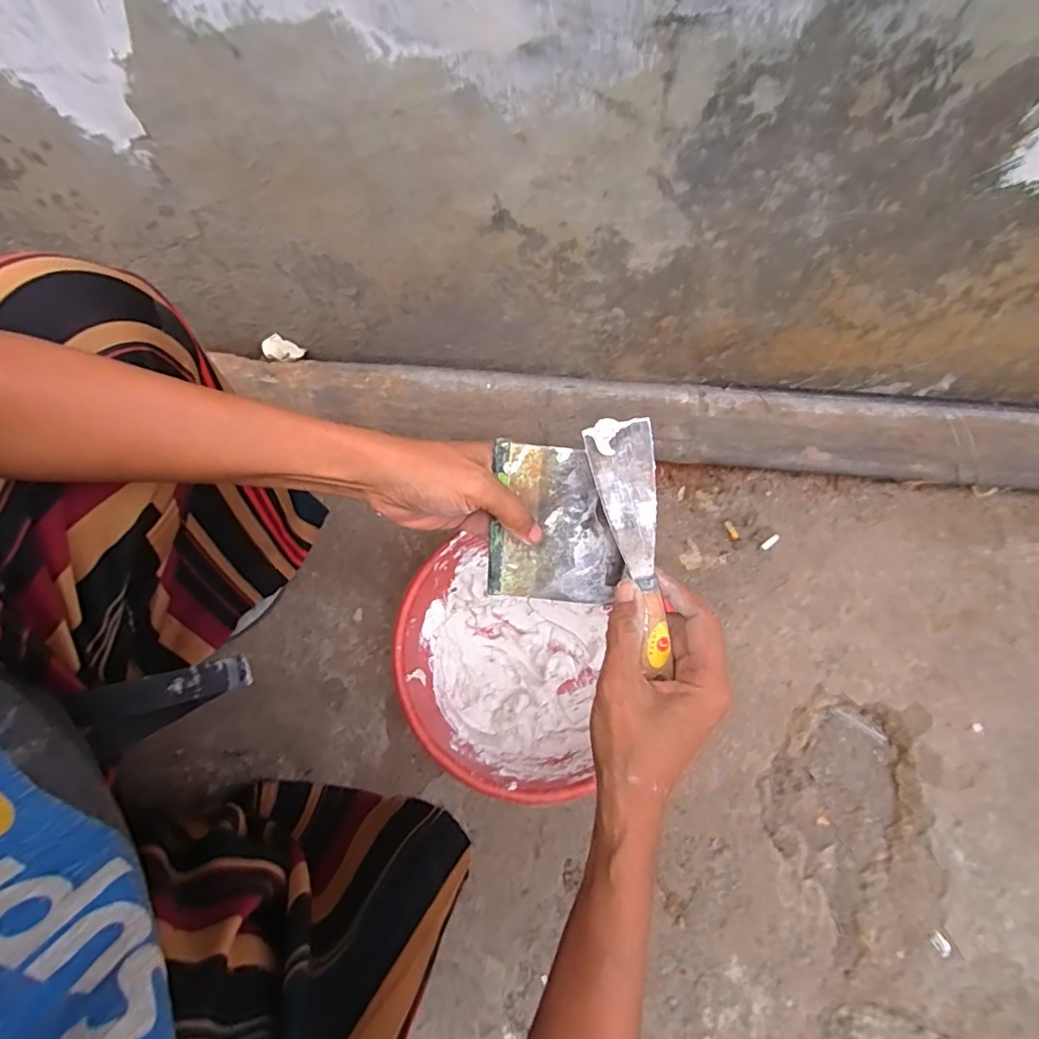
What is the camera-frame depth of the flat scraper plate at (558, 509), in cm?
35.4
